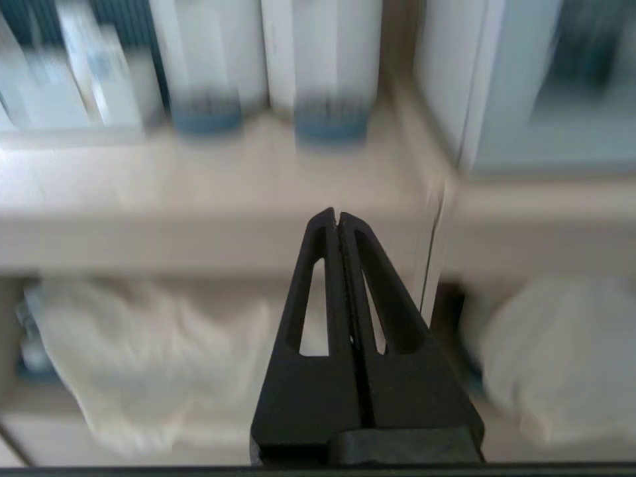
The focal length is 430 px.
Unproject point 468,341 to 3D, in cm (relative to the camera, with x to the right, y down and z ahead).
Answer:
(30.2, 20.7, 88.1)

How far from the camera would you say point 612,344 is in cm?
75.7

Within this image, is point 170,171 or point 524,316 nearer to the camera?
point 170,171

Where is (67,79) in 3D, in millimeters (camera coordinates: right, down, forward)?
(-411, -262, 689)

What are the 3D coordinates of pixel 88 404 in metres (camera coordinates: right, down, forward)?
(-0.451, 0.326, 0.822)

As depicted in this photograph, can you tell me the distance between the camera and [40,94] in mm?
696

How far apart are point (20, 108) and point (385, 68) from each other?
0.708m

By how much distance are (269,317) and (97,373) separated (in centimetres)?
38.2

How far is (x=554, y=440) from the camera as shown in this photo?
0.783 metres

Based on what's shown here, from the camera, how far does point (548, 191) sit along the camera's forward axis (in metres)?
0.550

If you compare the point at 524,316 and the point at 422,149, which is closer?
the point at 422,149

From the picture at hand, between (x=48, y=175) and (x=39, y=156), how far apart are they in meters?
0.091

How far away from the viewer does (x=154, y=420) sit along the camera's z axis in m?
0.833

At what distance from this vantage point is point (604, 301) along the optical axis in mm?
727

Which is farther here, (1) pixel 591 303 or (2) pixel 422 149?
(1) pixel 591 303

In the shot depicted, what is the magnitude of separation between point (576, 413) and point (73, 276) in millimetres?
1004

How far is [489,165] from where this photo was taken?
22.28 inches

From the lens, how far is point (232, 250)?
1.845ft

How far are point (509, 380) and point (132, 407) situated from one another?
28.93 inches

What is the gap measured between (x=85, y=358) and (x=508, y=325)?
0.804 metres

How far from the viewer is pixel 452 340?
0.960 m
